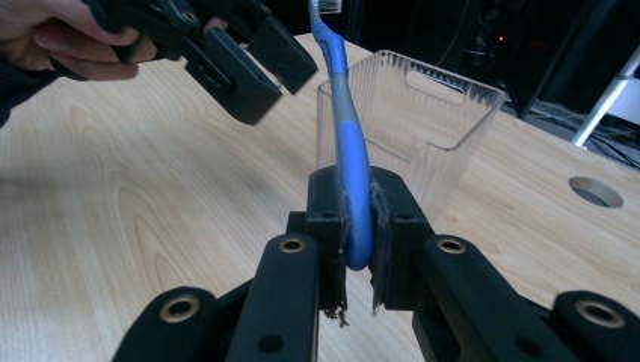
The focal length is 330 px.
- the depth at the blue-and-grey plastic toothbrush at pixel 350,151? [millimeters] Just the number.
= 87
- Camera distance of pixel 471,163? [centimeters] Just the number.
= 36.7
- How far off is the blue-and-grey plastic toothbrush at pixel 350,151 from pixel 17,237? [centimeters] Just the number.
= 29.0
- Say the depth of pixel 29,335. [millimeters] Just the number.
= 196
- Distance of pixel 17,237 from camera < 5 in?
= nope
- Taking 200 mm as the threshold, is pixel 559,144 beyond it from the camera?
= yep
